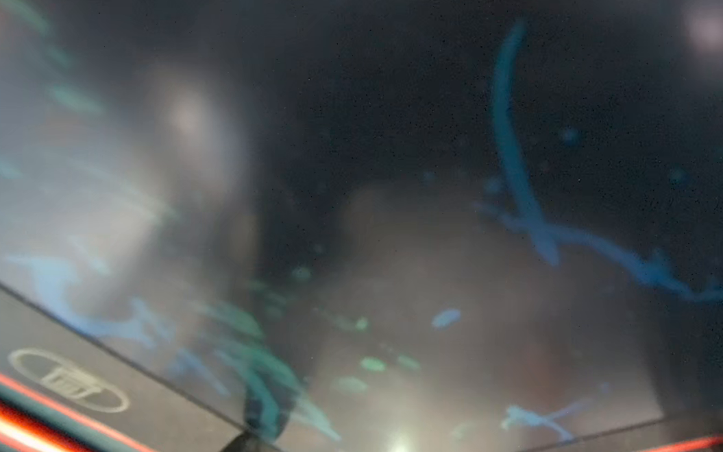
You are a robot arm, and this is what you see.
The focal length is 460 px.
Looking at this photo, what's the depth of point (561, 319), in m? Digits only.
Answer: 0.068
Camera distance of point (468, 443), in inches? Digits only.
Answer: 3.9
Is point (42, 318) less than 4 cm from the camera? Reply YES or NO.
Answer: NO
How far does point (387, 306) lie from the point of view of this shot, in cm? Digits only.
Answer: 7.5
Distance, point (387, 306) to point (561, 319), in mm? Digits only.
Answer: 28
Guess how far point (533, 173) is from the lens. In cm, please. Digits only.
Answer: 5.3
